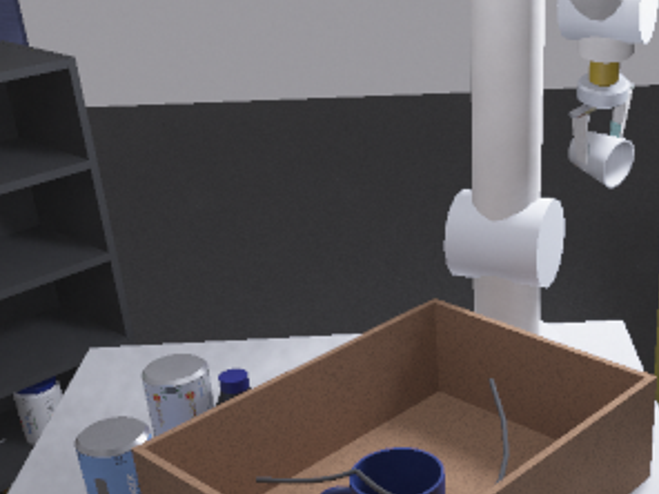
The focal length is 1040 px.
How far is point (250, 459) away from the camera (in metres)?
1.050

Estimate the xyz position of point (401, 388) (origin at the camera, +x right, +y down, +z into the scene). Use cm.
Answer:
(8.2, 16.1, 118.4)

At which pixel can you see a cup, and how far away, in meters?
[606, 159], 1.500 meters

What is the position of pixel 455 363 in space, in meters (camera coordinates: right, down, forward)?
(0.144, 0.135, 1.195)

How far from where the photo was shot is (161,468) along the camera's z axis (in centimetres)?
92.8

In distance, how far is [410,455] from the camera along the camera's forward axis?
0.982m

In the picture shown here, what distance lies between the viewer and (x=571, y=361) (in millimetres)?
1056

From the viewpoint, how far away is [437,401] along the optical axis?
1210 millimetres

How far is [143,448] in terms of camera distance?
95.9 cm

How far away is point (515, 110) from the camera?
1138 mm

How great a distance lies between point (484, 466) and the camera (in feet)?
3.530

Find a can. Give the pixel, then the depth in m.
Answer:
(114, 483), 0.968 m
